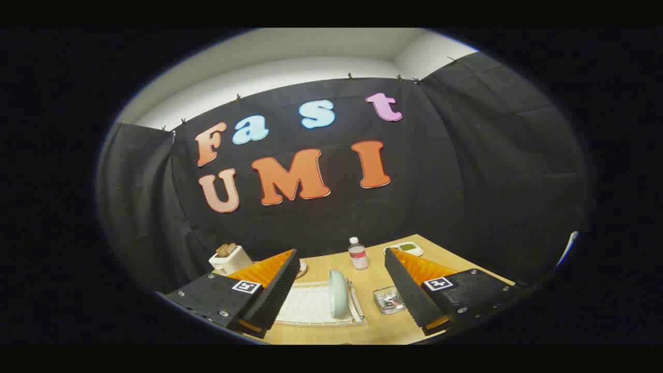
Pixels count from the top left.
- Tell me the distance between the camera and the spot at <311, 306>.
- 42.1 centimetres.
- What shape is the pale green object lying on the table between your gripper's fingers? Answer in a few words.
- Long and rounded
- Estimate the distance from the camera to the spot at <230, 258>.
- 58.7 centimetres.
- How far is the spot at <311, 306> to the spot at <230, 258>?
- 42.8 centimetres.
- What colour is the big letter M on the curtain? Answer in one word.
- Orange
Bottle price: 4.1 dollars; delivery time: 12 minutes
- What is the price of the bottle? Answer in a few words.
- 4.1 dollars
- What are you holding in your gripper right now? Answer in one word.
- Nothing
